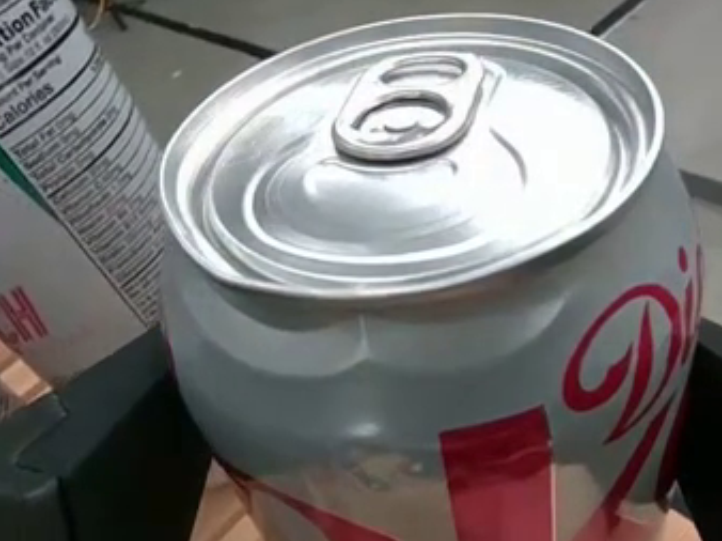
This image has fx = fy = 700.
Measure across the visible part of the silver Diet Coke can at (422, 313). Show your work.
Physical size ~ 5.8 cm
Opposite edges: (167, 313), (697, 313)
Apparent size = 697 - 167 = 530 px
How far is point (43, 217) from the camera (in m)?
0.14
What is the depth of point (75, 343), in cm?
15.1
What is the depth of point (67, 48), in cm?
13.5
